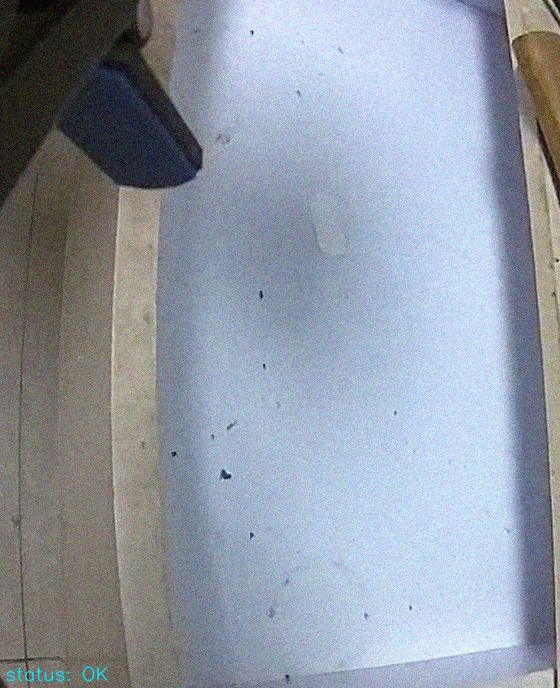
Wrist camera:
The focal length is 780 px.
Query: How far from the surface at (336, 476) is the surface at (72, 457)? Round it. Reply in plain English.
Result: approx 14 centimeters
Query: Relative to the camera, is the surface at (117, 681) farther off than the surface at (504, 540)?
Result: No
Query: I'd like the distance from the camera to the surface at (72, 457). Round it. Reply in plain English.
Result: The depth is 28 centimeters.
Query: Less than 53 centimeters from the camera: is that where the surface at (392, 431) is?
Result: Yes
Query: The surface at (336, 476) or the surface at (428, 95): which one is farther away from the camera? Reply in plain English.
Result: The surface at (428, 95) is the farther one.
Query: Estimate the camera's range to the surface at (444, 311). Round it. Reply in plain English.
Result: That's 41 centimeters.
